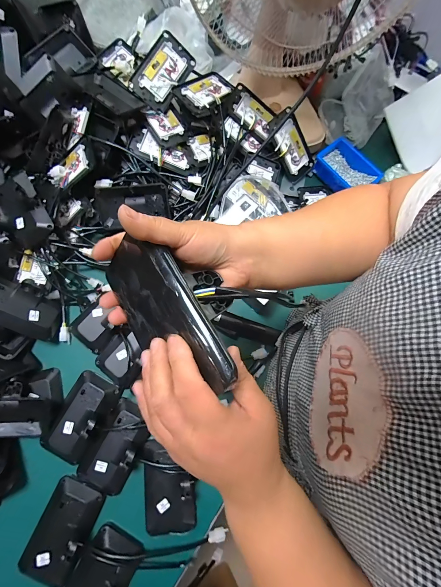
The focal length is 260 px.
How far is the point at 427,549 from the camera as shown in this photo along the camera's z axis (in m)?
0.157

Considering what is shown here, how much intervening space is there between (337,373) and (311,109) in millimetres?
721

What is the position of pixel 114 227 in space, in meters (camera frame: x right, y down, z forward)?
(-0.242, -0.151, 0.600)

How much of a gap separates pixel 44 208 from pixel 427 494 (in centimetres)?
68.8

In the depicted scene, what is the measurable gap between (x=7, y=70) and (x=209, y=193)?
0.475 metres

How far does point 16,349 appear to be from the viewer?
21.37 inches

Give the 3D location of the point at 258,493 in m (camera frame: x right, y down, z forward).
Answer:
(0.029, 0.156, 0.204)

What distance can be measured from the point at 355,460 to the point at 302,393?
10.5 centimetres

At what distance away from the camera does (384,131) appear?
75.8cm

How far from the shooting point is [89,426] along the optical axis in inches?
19.22

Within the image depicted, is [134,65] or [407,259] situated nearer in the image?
[407,259]

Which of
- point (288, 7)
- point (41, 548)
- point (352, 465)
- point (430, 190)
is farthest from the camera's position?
point (41, 548)

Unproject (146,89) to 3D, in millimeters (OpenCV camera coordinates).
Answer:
(-167, -458, 588)

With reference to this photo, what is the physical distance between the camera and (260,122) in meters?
0.635

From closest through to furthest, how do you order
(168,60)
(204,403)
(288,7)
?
(204,403) → (288,7) → (168,60)

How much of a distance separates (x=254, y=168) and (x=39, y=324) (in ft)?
1.913

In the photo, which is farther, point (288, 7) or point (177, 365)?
point (288, 7)

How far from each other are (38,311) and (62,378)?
0.493ft

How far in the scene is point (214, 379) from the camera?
0.635ft

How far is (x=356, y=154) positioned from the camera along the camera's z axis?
2.247ft

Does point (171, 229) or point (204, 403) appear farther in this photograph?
point (171, 229)

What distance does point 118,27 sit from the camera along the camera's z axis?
67.2 centimetres

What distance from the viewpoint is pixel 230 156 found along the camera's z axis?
0.612 metres
